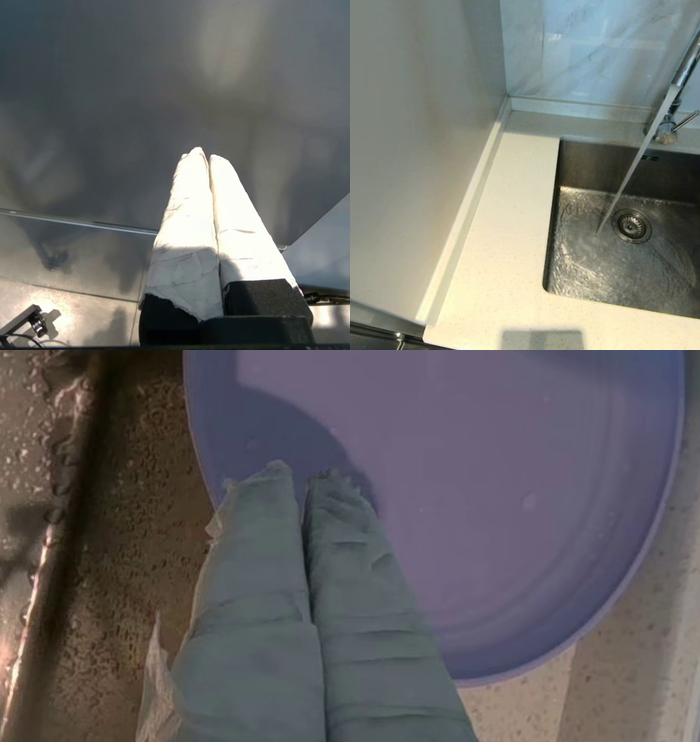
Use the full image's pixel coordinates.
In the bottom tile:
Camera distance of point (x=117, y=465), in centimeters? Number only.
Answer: 39.6
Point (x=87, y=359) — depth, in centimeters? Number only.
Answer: 42.7
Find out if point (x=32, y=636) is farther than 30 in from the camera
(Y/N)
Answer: N
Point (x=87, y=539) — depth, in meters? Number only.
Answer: 0.406
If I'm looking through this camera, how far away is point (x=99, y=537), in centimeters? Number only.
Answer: 39.8
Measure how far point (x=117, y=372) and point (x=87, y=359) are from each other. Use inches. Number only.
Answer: 1.3
